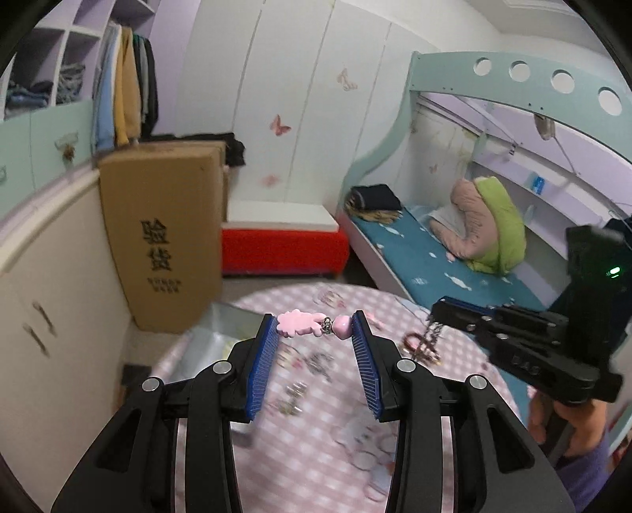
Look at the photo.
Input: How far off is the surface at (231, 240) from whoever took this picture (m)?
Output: roughly 1.230 metres
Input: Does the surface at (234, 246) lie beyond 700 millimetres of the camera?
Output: yes
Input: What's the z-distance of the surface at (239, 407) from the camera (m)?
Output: roughly 0.061 metres
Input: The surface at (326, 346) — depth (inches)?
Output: roughly 13.3 inches
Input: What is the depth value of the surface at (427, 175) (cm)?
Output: roughly 171.2 centimetres
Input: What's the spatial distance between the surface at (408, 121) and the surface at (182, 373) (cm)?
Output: roughly 179.6 centimetres
